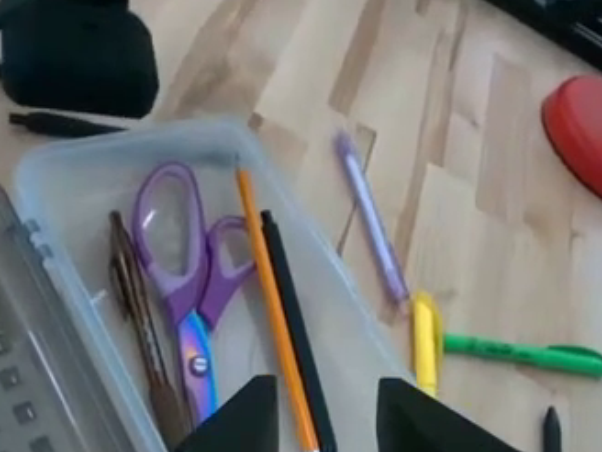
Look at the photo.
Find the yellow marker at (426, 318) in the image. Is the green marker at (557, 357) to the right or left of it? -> right
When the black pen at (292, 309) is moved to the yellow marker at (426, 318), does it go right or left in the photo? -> right
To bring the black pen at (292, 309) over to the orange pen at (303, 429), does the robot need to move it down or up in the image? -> down
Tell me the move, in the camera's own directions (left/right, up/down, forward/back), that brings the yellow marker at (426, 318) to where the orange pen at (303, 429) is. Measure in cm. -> left 8, down 5 and back 6
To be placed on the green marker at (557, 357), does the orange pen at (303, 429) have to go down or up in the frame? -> up
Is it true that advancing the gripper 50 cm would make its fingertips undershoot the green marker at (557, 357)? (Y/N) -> N
